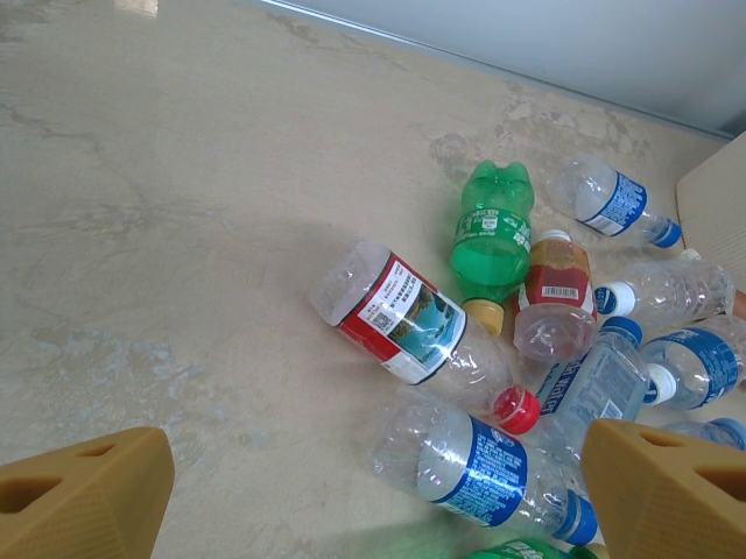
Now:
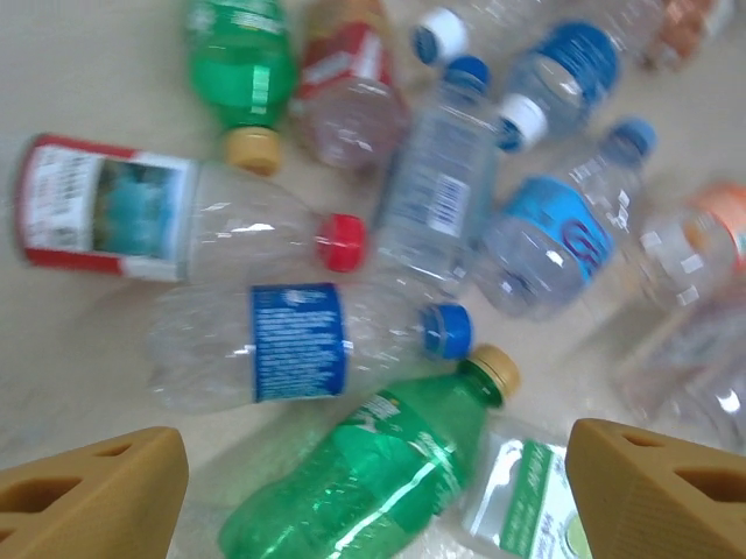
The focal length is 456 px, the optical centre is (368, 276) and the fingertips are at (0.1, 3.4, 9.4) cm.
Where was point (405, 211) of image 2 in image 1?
[580, 412]
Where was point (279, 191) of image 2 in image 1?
[498, 354]
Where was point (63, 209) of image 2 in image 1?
[391, 304]
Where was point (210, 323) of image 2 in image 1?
[438, 425]
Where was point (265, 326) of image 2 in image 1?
[479, 447]
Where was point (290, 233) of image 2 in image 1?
[496, 386]
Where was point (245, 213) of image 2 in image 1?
[478, 359]
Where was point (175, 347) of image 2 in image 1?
[406, 430]
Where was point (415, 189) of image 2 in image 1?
[590, 400]
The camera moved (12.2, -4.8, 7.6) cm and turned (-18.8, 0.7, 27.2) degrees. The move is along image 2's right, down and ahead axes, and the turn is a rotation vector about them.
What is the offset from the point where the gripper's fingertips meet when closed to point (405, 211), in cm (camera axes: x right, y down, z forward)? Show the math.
Same point in image 1: (580, 412)
Lens distortion: small
With the camera's turn undone = (580, 412) rotated by (18.8, -0.7, -27.2) degrees = (575, 156)
Parallax in x = 575 - 405 = 170 px
Pixels from centre = 575 - 368 = 207 px
Depth = (focal length × move right - pixels from centre × move ahead) / parallax = (456 × 12.2 - 207 × 7.6) / 170 = (5563.2 - 1573.2) / 170 = 3990 / 170 = 23.5 cm
Right of the camera = (x - centre x) × depth / focal length = (405 - 368) × 23.5 / 456 = 1.9 cm
Down from the camera = (y - centre y) × depth / focal length = (211 - 276) × 23.5 / 456 = -3.3 cm
Offset = (right, down, depth) - fingertips = (1.9, -3.3, 23.5) - (0.1, 3.4, 9.4) = (1.8, -6.7, 14.1) cm
Between the fingers? no
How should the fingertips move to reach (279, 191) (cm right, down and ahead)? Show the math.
Same point in image 1: (498, 354)
Lens distortion: small
With the camera's turn undone = (498, 354) rotated by (18.8, -0.7, -27.2) degrees = (481, 140)
Parallax in x = 481 - 279 = 202 px
Pixels from centre = 481 - 368 = 113 px
Depth = (focal length × move right - pixels from centre × move ahead) / parallax = (456 × 12.2 - 113 × 7.6) / 202 = (5563.2 - 858.8) / 202 = 4704.4 / 202 = 23.3 cm
Right of the camera = (x - centre x) × depth / focal length = (279 - 368) × 23.3 / 456 = -4.5 cm
Down from the camera = (y - centre y) × depth / focal length = (191 - 276) × 23.3 / 456 = -4.3 cm
Offset = (right, down, depth) - fingertips = (-4.5, -4.3, 23.3) - (0.1, 3.4, 9.4) = (-4.6, -7.7, 13.9) cm
Between the fingers? no
